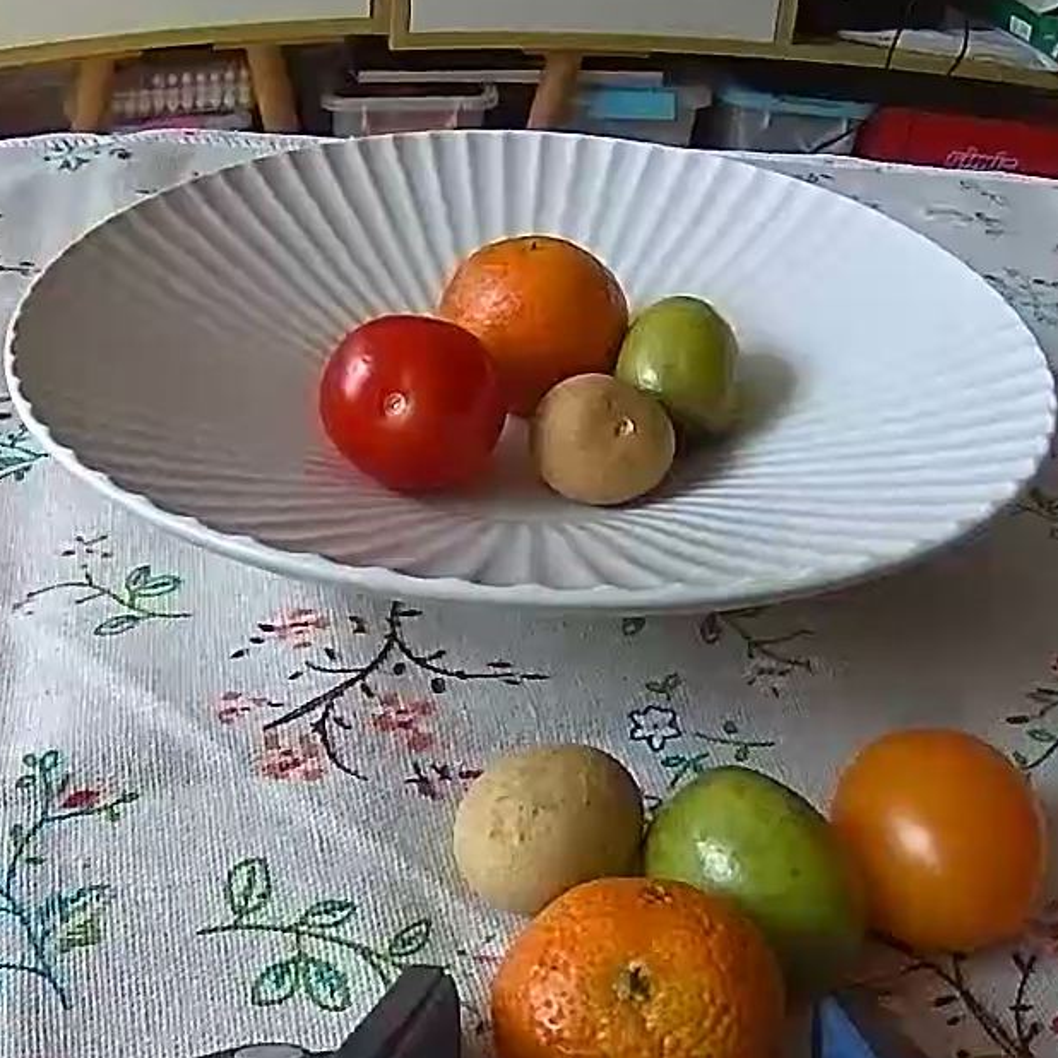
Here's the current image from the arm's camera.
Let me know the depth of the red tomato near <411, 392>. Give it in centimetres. 23.1 centimetres
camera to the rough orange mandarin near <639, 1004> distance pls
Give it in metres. 0.141 metres
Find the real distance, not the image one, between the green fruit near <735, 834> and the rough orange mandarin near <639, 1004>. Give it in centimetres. 3.8 centimetres
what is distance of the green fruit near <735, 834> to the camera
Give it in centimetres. 17.2 centimetres
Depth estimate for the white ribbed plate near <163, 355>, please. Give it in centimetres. 24.3 centimetres
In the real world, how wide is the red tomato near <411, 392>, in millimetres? 35 millimetres
